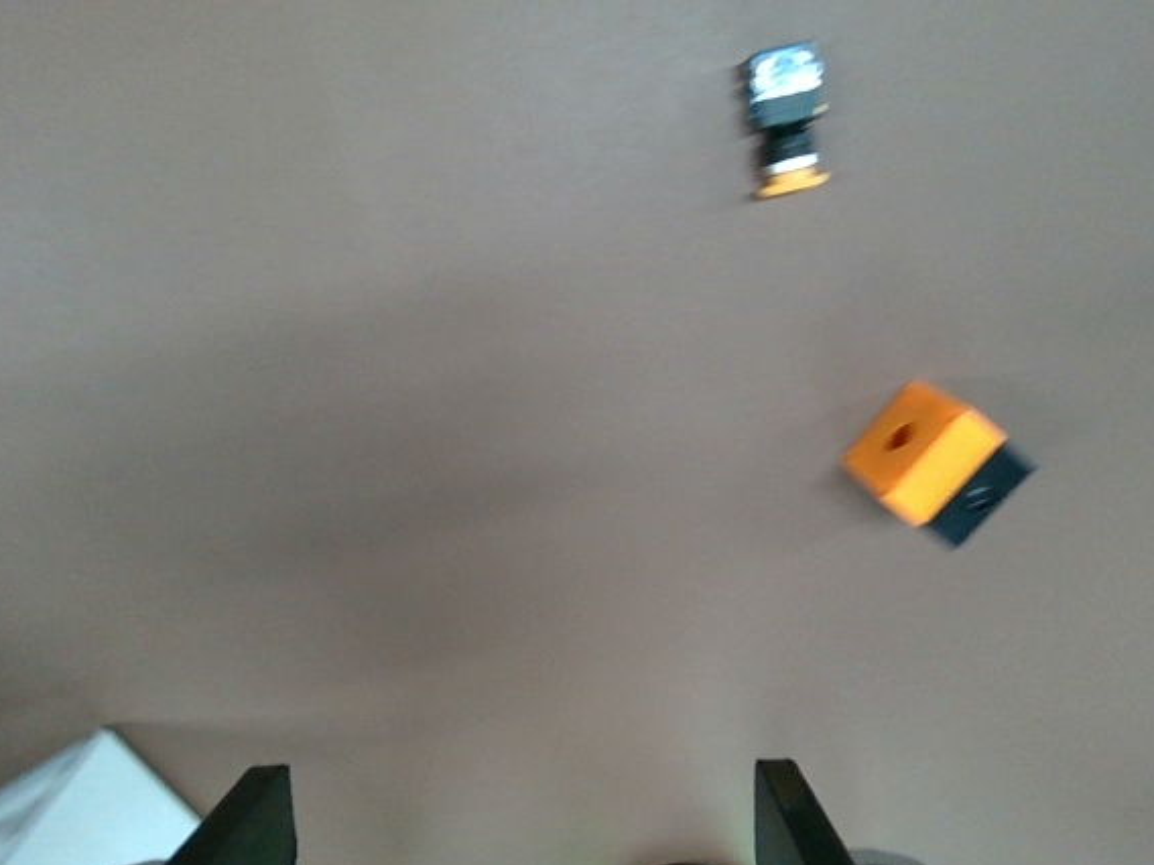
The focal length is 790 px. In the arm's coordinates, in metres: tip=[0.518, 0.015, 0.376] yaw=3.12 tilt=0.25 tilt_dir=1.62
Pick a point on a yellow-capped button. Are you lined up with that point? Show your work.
Yellow-capped button: pixel (787, 122)
Spot straight below the gripper: (542, 378)
Offset right in the image: about 0.144 m
Offset up in the image: about 0.151 m
Image right, in the arm's axes = (cos(yaw), sin(yaw)) = (cos(3.12), sin(3.12)) = (-1.000, 0.022)
Image up, in the arm's axes = (-sin(yaw), cos(yaw)) = (-0.022, -1.000)
Move = offset right * image right + offset up * image up = 0.144 * (-1.000, 0.022) + 0.151 * (-0.022, -1.000) = (-0.147, -0.148) m
Goal = tip + move = (0.518, 0.015) + (-0.147, -0.148) = (0.371, -0.133) m
Length of the move = sqrt((-0.147)^2 + (-0.148)^2) = 0.209 m
Lined up (within 0.02 m)? 0.209 >= 0.02, so no
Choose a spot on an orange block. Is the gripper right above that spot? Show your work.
Orange block: pixel (921, 451)
Spot straight below the gripper: (542, 378)
Offset right in the image: about 0.232 m
Offset up in the image: about -0.036 m
Image right, in the arm's axes = (cos(yaw), sin(yaw)) = (cos(3.12), sin(3.12)) = (-1.000, 0.022)
Image up, in the arm's axes = (-sin(yaw), cos(yaw)) = (-0.022, -1.000)
Move = offset right * image right + offset up * image up = 0.232 * (-1.000, 0.022) + (-0.036) * (-0.022, -1.000) = (-0.231, 0.041) m
Goal = tip + move = (0.518, 0.015) + (-0.231, 0.041) = (0.287, 0.056) m
Length of the move = sqrt((-0.231)^2 + 0.041^2) = 0.235 m
Lined up (within 0.02 m)? 0.235 >= 0.02, so no
